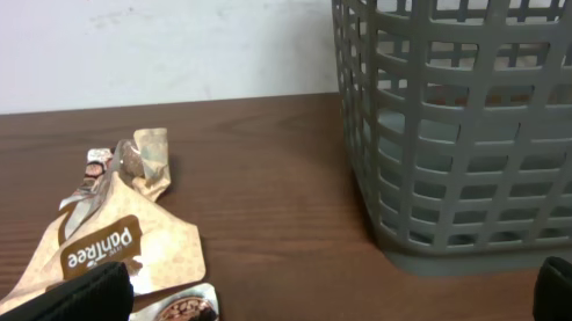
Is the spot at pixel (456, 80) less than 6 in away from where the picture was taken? No
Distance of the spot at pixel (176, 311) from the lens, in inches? Roughly 10.2 in from the viewpoint.
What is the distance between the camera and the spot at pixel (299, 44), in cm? 58.4 cm from the camera.
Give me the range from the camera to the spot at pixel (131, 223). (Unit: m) 0.307 m, roughly.
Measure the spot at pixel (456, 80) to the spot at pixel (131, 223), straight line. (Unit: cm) Somewhere around 25.7 cm.
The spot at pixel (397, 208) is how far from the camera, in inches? I'd estimate 11.2 in.
